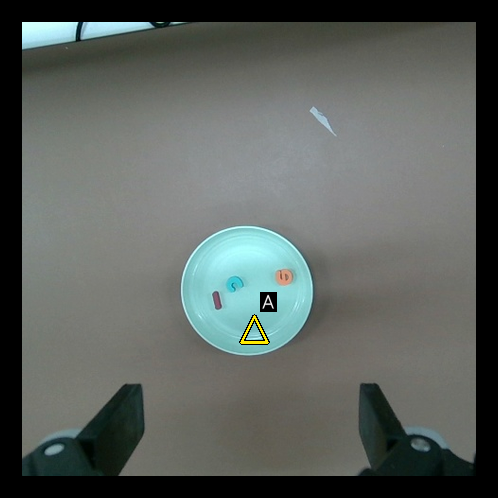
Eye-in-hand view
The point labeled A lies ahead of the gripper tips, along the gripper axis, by 41 centimetres.
